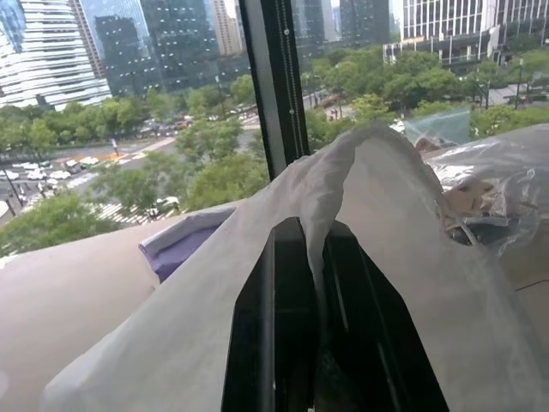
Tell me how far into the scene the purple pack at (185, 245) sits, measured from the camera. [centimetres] 37.7 centimetres.
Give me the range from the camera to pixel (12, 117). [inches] 37.2 inches.
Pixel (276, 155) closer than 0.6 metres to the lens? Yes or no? No.
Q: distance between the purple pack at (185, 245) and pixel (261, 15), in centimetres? 59.8 centimetres.
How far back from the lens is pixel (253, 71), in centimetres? 92.9 centimetres.
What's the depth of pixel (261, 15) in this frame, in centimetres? 74.7 centimetres.
